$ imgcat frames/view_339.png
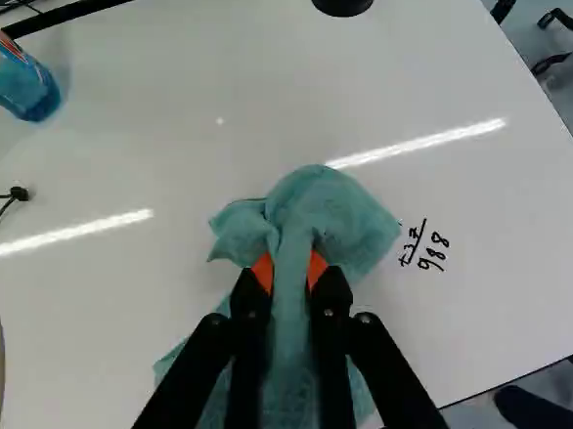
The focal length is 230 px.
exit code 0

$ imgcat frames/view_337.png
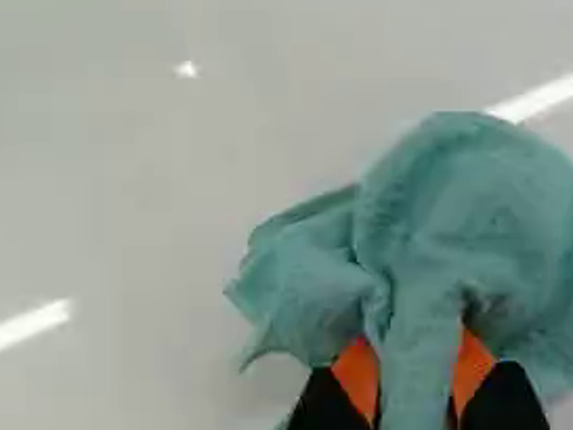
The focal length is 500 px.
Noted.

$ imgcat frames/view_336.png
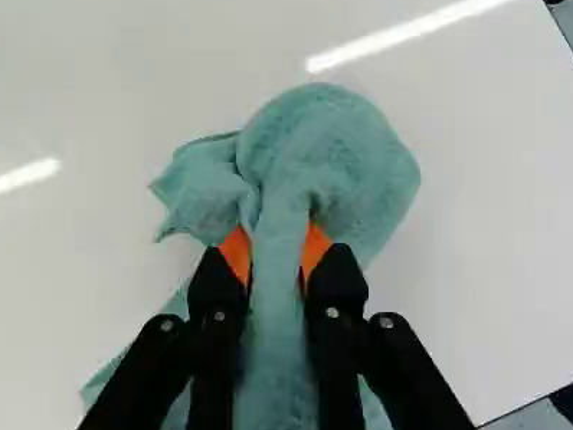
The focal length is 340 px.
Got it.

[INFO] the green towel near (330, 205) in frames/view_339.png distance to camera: 139 millimetres.
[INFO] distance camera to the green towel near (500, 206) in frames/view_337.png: 138 millimetres.
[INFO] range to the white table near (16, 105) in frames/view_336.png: 274 millimetres.
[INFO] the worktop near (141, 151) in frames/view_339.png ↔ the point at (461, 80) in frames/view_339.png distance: 401 millimetres.
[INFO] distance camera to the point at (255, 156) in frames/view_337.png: 254 millimetres.
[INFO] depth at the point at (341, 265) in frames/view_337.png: 150 millimetres.
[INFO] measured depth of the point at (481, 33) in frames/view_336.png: 283 millimetres.
